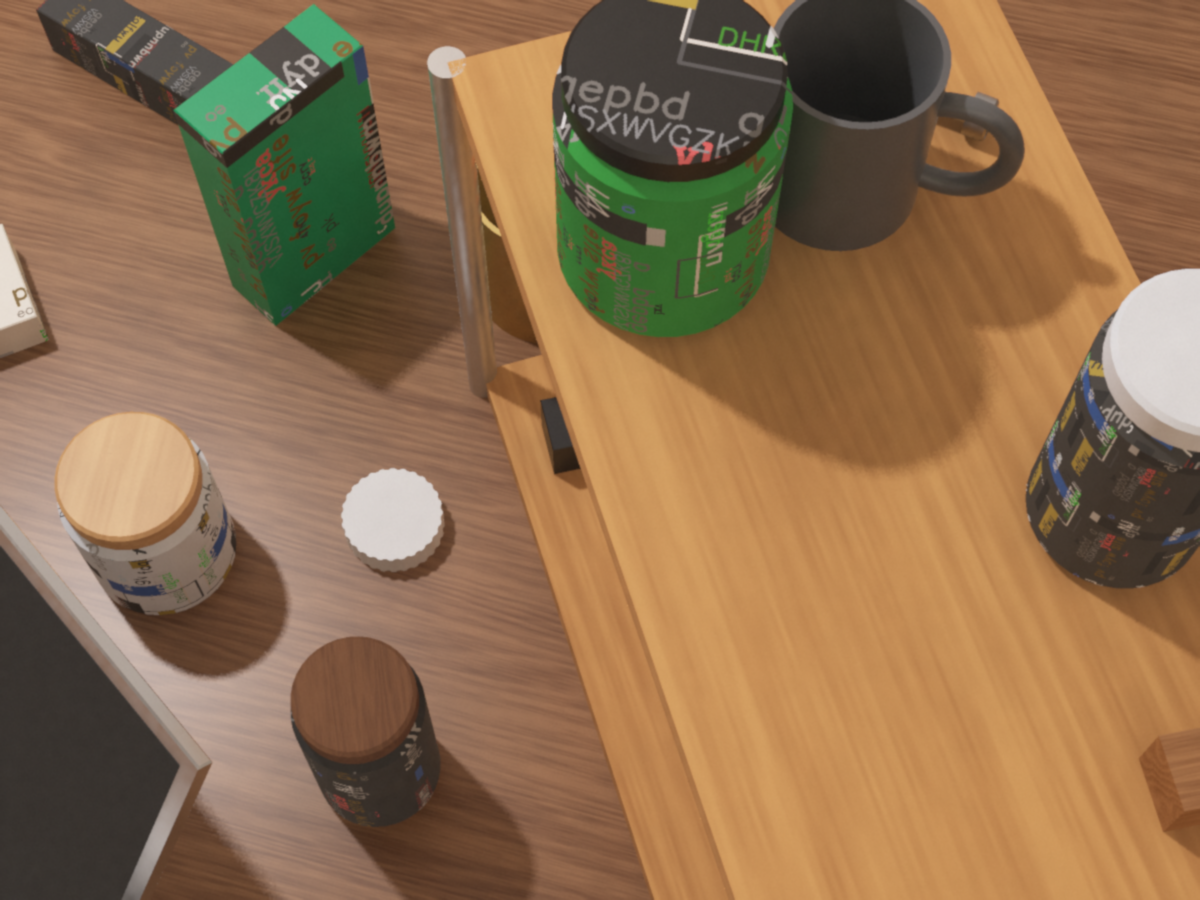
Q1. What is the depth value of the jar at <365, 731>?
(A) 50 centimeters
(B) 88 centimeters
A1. B

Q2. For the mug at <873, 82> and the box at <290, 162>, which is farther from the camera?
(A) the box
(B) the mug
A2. A

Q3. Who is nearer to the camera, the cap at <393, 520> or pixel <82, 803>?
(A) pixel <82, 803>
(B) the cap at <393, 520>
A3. A

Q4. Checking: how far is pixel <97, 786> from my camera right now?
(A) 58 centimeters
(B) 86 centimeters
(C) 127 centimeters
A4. B

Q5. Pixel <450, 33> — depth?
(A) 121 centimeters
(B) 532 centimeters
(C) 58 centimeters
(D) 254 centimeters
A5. A

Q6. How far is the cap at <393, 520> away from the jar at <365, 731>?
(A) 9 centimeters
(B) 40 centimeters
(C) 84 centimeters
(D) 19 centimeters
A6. D

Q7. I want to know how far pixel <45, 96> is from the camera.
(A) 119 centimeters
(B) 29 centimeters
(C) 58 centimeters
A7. A

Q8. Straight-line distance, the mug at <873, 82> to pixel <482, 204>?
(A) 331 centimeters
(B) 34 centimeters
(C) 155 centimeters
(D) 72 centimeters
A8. B

